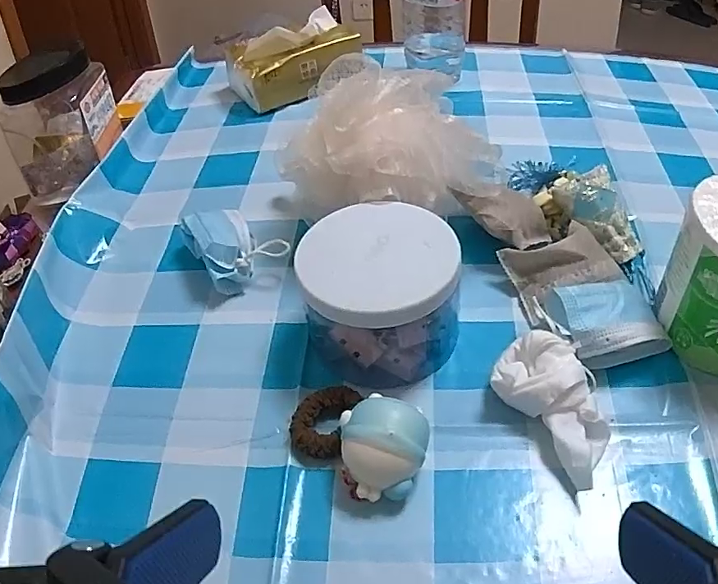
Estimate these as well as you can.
What's the depth of pixel <477, 284> in this frame? Answer: 440 millimetres
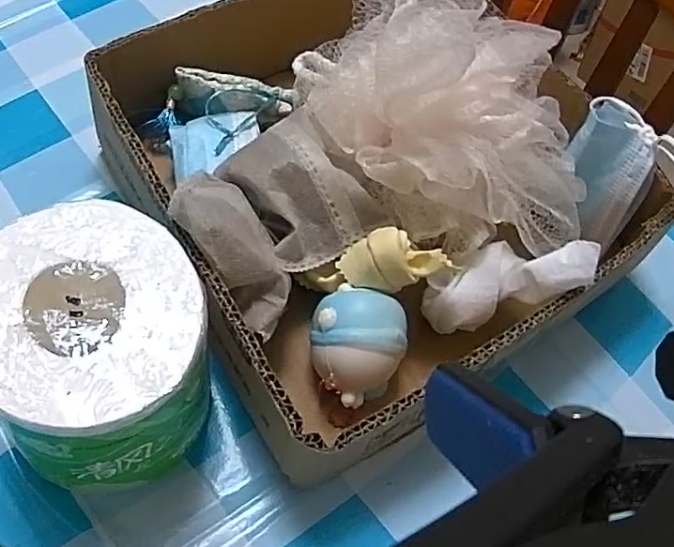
What's the depth of pixel <203, 518> in this frame? Answer: 317 millimetres
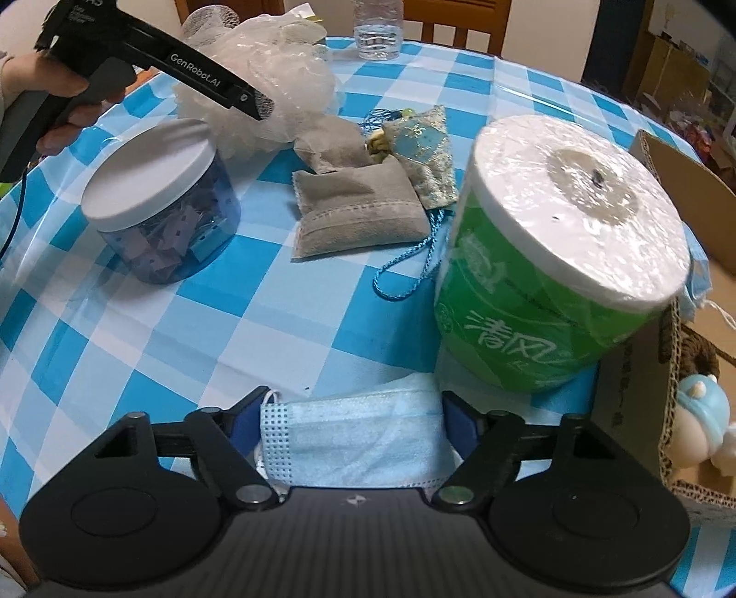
What's the depth of pixel <226, 83> in this frame? Answer: 160 millimetres
